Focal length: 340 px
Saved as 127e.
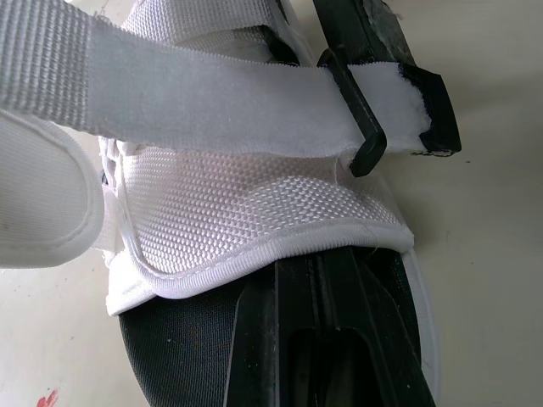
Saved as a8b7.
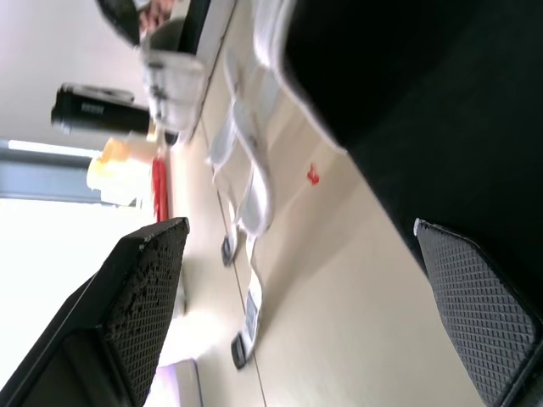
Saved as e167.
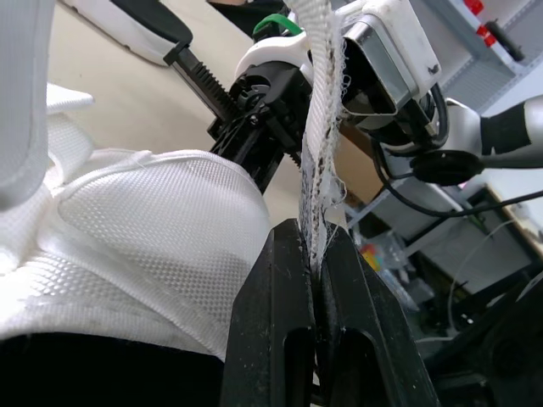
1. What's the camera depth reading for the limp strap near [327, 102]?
About 66 mm.
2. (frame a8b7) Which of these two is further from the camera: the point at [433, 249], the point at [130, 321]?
The point at [433, 249].
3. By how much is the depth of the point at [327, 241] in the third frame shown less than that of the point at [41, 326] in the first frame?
92 mm.
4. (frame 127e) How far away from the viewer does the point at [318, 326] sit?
About 58 mm.
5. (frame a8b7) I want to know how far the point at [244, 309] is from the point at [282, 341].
About 63 mm.
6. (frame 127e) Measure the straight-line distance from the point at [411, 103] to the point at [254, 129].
About 37 mm.
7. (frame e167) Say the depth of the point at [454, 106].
About 321 mm.
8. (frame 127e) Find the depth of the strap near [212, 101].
About 67 mm.
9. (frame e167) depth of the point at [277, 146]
About 186 mm.
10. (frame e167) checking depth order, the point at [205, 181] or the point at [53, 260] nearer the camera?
The point at [53, 260].
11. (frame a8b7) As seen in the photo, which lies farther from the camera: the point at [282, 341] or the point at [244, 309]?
The point at [244, 309].
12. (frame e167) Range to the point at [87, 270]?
About 71 mm.
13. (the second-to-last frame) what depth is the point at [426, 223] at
About 92 mm.
